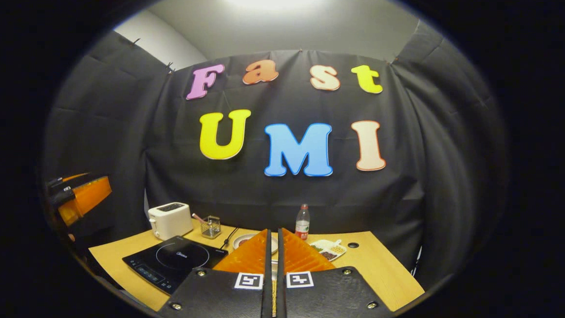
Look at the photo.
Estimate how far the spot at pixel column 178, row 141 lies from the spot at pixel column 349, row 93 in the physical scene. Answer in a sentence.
The spot at pixel column 349, row 93 and the spot at pixel column 178, row 141 are 110.0 centimetres apart.
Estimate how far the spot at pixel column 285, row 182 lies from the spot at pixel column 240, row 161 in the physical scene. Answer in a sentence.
The spot at pixel column 240, row 161 and the spot at pixel column 285, row 182 are 27.2 centimetres apart.
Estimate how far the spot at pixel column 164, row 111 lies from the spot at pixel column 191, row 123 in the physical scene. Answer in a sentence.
The spot at pixel column 191, row 123 and the spot at pixel column 164, row 111 are 25.2 centimetres apart.
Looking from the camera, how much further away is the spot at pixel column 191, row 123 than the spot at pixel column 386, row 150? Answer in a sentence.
Subtracting the depth of the spot at pixel column 386, row 150 from that of the spot at pixel column 191, row 123 gives 12.8 centimetres.
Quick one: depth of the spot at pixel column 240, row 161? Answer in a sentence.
From the lens, the spot at pixel column 240, row 161 is about 82.1 centimetres away.
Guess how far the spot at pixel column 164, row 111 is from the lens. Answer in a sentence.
Measured from the camera, the spot at pixel column 164, row 111 is 78.6 centimetres away.
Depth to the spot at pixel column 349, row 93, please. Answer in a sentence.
The distance between the lens and the spot at pixel column 349, row 93 is 79.7 centimetres.
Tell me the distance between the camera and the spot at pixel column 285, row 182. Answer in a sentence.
In camera coordinates, the spot at pixel column 285, row 182 has a depth of 78.0 centimetres.
